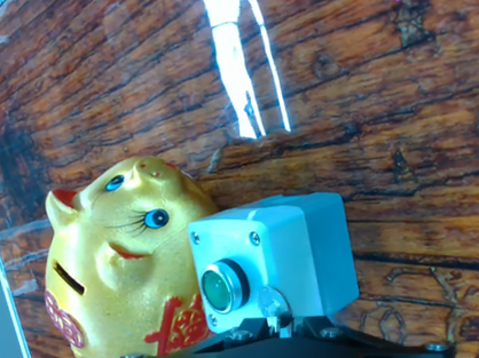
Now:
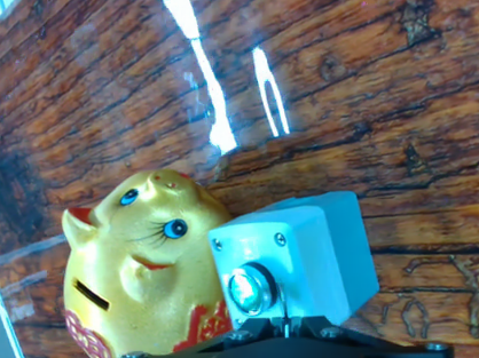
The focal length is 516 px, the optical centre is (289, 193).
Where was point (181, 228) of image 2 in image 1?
[162, 218]
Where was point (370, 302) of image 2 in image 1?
[349, 308]
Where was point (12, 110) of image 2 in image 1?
[20, 87]
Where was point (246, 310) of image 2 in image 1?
[217, 307]
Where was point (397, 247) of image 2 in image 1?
[379, 254]
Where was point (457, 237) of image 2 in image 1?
[439, 249]
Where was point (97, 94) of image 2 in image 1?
[99, 77]
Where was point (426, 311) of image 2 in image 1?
[404, 322]
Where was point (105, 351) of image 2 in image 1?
[79, 335]
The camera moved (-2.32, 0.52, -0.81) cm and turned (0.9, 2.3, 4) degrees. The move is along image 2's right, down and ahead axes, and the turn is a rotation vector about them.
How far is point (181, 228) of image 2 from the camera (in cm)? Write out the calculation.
Same point in image 1: (162, 218)
Lens distortion: small
With the camera's turn undone = (162, 218) rotated by (-0.9, -2.3, -4) degrees = (142, 236)
Parallax in x = 142 − 181 = -39 px
Pixels from centre = 142 − 289 = -147 px
Depth = (focal length × move right − pixels from centre × move ahead) / parallax = (516 × (-2.32) − (-147) × (-0.81)) / (-39) = (-1197.12 − 119.07) / (-39) = -1316.19 / (-39) = 33.7 cm
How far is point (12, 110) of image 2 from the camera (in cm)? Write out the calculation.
Same point in image 1: (20, 87)
Lens distortion: small
With the camera's turn undone = (20, 87) rotated by (-0.9, -2.3, -4) degrees = (-13, 113)
Parallax in x = -13 − 12 = -25 px
Pixels from centre = -13 − 289 = -302 px
Depth = (focal length × move right − pixels from centre × move ahead) / parallax = (516 × (-2.32) − (-302) × (-0.81)) / (-25) = (-1197.12 − 244.62) / (-25) = -1441.74 / (-25) = 57.7 cm
